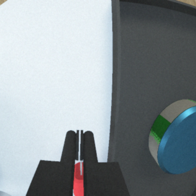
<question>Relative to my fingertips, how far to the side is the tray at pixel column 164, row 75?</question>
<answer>8.9cm right</answer>
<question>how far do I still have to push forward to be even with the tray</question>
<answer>approx. 2.1cm</answer>
